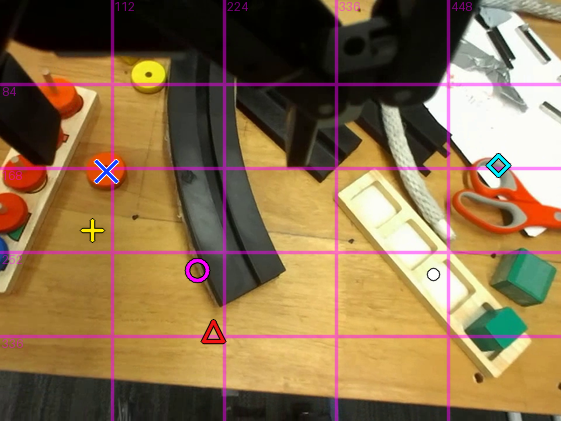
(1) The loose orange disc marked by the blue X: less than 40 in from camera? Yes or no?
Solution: Yes.
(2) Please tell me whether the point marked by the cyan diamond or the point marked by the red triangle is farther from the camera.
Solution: point marked by the cyan diamond
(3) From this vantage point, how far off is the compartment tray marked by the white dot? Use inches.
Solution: 17.0
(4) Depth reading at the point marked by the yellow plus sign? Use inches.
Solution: 15.5
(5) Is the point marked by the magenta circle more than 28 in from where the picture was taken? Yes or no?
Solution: No.
